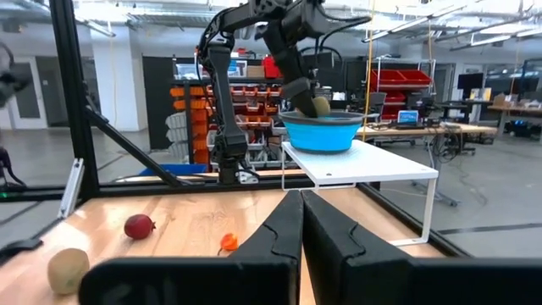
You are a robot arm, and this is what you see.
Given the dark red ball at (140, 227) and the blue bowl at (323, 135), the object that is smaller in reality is the dark red ball.
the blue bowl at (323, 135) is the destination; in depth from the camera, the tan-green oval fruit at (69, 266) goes farther
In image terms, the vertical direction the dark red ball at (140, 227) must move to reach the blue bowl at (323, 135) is up.
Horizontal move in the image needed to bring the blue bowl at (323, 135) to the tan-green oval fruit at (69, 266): left.
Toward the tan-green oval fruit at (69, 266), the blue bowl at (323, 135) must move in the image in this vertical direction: down.
